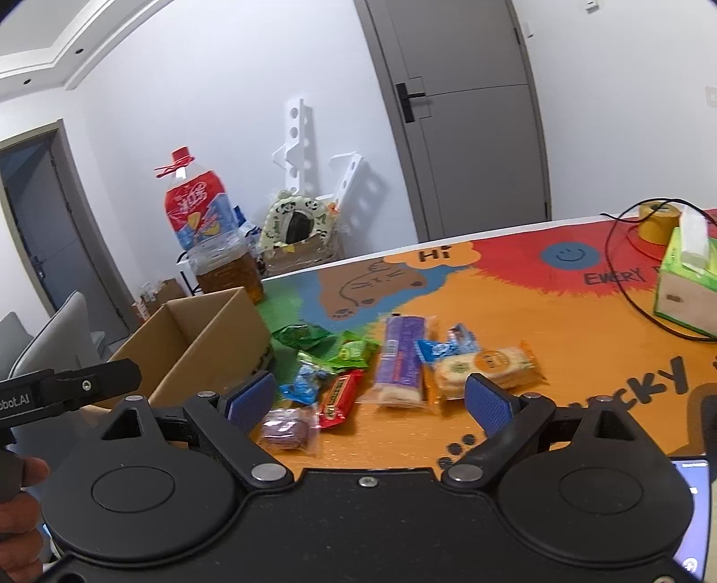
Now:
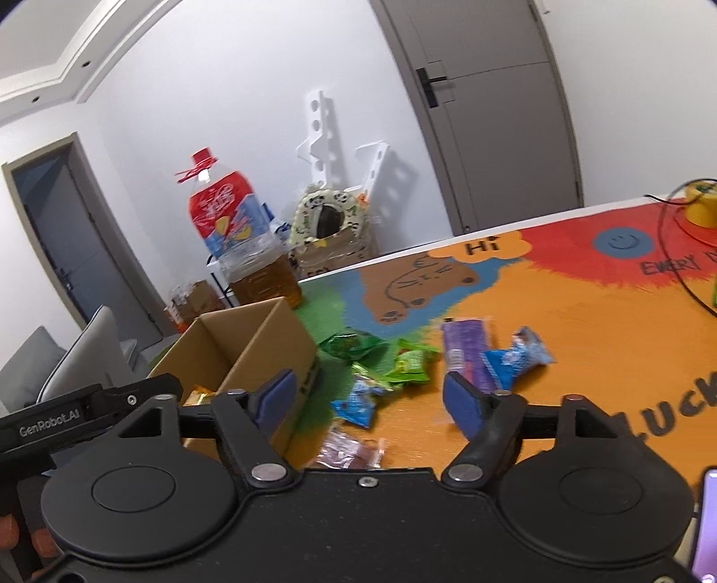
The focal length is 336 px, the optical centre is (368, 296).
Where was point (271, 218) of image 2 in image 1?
[243, 220]
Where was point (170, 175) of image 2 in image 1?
[149, 170]
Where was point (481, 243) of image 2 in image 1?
[433, 252]
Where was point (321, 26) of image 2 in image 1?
[309, 35]
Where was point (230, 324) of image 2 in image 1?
[192, 310]
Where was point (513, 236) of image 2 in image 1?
[465, 246]
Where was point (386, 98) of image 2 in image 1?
[364, 110]
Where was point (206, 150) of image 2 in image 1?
[185, 149]
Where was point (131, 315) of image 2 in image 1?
[100, 308]
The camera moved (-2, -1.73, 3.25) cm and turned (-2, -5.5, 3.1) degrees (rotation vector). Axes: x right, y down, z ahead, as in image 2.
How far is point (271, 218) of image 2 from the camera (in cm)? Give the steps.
Same point in image 1: (243, 220)
Lens distortion: too large to triangulate
Depth by eye ≈ 206.3 cm
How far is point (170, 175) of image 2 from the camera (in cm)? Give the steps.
Same point in image 1: (149, 170)
Lens distortion: too large to triangulate
Depth by eye ≈ 198.7 cm
